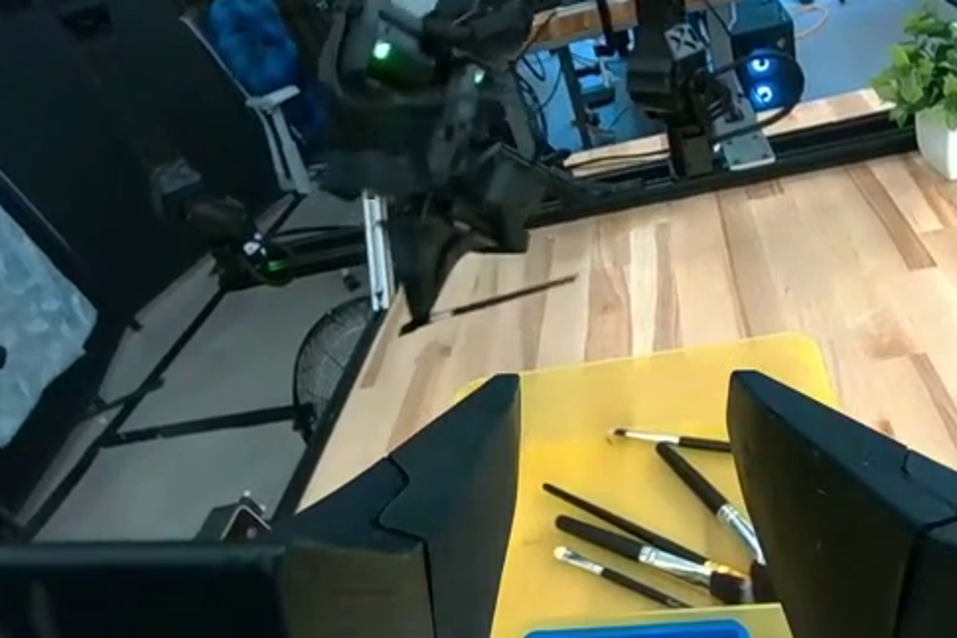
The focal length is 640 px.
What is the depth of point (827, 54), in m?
3.150
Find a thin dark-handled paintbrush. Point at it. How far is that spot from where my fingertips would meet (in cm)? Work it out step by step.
Where the fingertips would meet: pixel (639, 406), depth ≈ 10.9 cm
Thin dark-handled paintbrush: pixel (727, 585), depth ≈ 36.0 cm
Ahead = object depth − fingertip depth = 36.0 − 10.9 = 25.1 cm
Right of the fingertips ≈ 7.4 cm
Down from the fingertips ≈ 14.4 cm
Total distance = √(ahead² + right² + down²) = √(25.1² + 7.4² + 14.4²) = 29.9 cm
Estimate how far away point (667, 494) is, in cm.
43.2
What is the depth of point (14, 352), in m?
2.086
